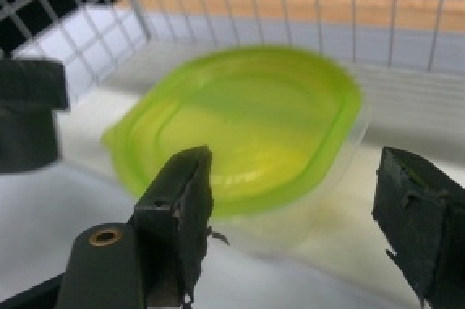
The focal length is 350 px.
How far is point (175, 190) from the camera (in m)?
0.08
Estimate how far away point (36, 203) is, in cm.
25.3
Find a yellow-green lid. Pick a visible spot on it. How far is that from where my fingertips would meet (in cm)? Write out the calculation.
Where the fingertips would meet: pixel (286, 178), depth: about 11.2 cm
Yellow-green lid: pixel (263, 102), depth: about 16.9 cm
Forward = object depth - fingertip depth = 16.9 - 11.2 = 5.7 cm
Right of the fingertips: about -0.7 cm
Down from the fingertips: about -3.3 cm
Distance = sqrt(forward^2 + right^2 + down^2) = sqrt(5.7^2 + (-0.7)^2 + (-3.3)^2) = 6.6 cm
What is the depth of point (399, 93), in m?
0.23
